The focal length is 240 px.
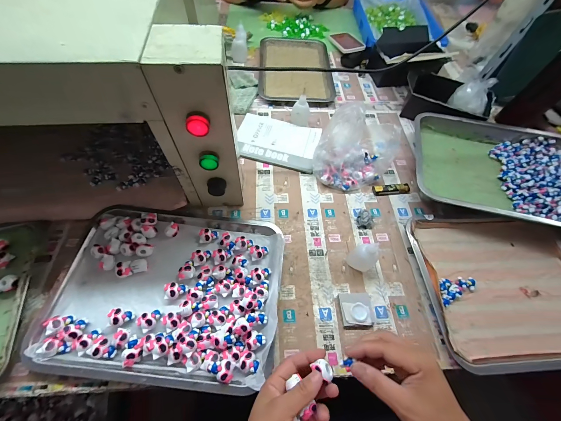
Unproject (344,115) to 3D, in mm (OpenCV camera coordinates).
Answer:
(130, -194, 489)

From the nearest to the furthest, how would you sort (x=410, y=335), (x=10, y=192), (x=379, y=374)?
(x=379, y=374) → (x=410, y=335) → (x=10, y=192)

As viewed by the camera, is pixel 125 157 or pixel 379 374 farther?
pixel 125 157

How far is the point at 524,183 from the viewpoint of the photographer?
0.48 metres

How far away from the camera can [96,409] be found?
494mm

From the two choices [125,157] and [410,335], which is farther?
[125,157]

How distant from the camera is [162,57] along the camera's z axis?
24.3 cm

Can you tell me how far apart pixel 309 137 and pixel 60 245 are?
0.54 metres

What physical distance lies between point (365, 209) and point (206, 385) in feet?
1.32

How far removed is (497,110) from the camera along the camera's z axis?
60.4 centimetres

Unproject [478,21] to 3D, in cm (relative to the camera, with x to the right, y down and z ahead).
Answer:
(64.1, -61.2, 77.6)

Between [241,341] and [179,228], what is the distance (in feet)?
0.73

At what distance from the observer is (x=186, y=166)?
37.1cm

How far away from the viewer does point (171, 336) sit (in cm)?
34.3

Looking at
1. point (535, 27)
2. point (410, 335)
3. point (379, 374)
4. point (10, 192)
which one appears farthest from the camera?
point (535, 27)

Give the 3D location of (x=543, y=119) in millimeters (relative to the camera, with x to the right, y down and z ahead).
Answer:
(596, -205, 541)

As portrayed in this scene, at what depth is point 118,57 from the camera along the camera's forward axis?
0.779 feet

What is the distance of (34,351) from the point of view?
327 millimetres

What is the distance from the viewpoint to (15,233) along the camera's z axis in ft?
1.36

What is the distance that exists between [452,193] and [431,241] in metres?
0.14

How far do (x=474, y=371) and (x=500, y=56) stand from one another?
2.088 ft

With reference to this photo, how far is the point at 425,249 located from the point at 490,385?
0.78 metres

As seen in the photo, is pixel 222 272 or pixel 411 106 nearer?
pixel 222 272
